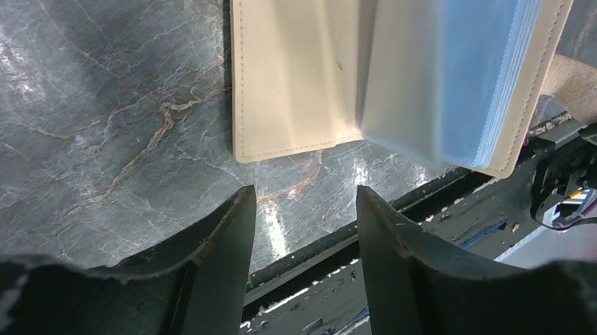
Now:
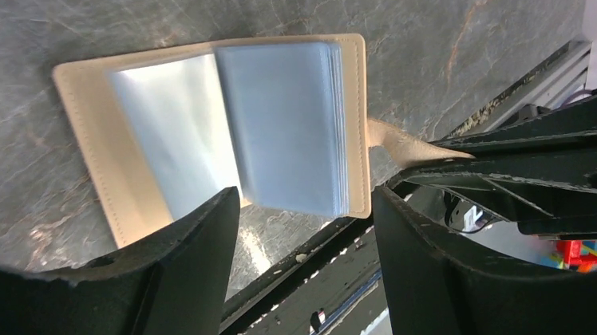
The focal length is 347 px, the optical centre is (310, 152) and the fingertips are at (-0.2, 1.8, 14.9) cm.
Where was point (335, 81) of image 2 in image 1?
out of view
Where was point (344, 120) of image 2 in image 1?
[525, 53]
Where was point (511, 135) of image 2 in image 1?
out of view
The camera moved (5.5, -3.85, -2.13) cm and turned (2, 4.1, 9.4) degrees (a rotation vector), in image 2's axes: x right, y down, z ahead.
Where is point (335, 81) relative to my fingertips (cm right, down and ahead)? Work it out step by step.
Same point in image 1: out of view, so can't triangulate
Estimated depth ≈ 16.5 cm
Right of the camera = (x - centre x) * depth / focal length = (335 - 310) * 16.5 / 347 = 1.2 cm
Down from the camera = (y - centre y) * depth / focal length = (81 - 152) * 16.5 / 347 = -3.4 cm
From the fingertips = (right, down, depth) - fingertips = (1.2, -3.4, 16.5) - (-0.2, 1.8, 14.9) = (1.4, -5.2, 1.6) cm
Is that point where the fingertips would close? no
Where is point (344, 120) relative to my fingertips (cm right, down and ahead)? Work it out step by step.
Same point in image 1: (525, 53)
Lens distortion: small
Corrected for the turn = (525, 53) rotated by (-2, -4.1, -9.4) degrees = (473, 39)
Shift in x = 473 - 344 = 129 px
Pixels from centre = 473 - 310 = 163 px
Depth = (focal length * move right - pixels from centre * move ahead) / shift = (347 * 5.5 - 163 * (-2.13)) / 129 = (1908.5 - (-347.19)) / 129 = 2255.69 / 129 = 17.5 cm
Right of the camera = (x - centre x) * depth / focal length = (344 - 310) * 17.5 / 347 = 1.7 cm
Down from the camera = (y - centre y) * depth / focal length = (120 - 152) * 17.5 / 347 = -1.6 cm
From the fingertips = (right, down, depth) - fingertips = (1.7, -1.6, 17.5) - (-0.2, 1.8, 14.9) = (1.9, -3.4, 2.6) cm
Is that point where the fingertips would close? no
